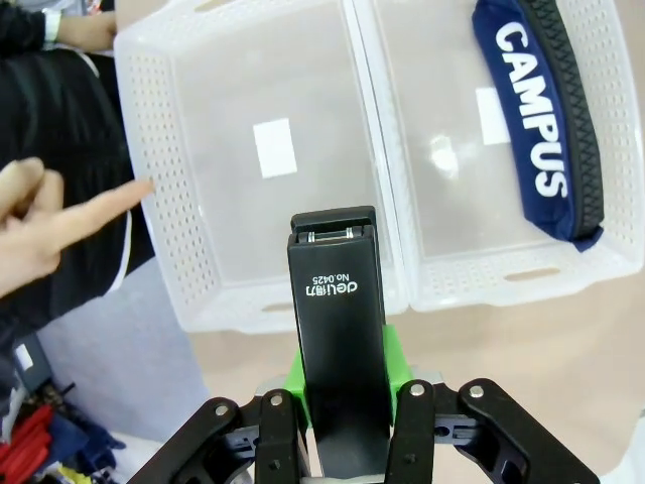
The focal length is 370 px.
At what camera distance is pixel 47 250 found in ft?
0.633

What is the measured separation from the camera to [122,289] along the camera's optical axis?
160.2cm

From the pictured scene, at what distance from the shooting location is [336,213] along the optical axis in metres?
0.132

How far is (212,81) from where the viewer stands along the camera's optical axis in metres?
0.326

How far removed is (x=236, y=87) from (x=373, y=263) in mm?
284

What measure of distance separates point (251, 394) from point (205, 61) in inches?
15.39

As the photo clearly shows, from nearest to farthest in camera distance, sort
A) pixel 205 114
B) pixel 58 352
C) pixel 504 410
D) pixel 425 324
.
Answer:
pixel 504 410 < pixel 205 114 < pixel 425 324 < pixel 58 352

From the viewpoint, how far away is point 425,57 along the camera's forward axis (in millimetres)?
285

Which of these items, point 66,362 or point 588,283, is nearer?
point 588,283

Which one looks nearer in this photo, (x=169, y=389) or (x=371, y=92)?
(x=371, y=92)

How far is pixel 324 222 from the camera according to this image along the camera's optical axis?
126 mm

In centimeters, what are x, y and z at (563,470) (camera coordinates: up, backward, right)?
(-5.3, -6.2, 5.7)

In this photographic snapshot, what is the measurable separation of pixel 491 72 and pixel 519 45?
38mm

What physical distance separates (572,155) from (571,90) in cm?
4.6

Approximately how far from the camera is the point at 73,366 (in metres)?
1.909

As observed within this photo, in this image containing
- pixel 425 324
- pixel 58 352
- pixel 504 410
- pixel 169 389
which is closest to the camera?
pixel 504 410

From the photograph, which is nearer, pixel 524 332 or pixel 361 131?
pixel 361 131

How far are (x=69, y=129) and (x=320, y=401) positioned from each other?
0.415 m

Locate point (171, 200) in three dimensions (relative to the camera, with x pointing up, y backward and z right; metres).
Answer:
(0.045, -0.329, -0.146)

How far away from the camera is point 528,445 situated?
0.074 m

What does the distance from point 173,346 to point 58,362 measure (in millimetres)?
1171

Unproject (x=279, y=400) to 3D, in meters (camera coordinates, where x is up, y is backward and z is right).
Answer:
(-0.047, -0.105, -0.013)

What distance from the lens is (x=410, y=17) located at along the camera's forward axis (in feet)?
0.905
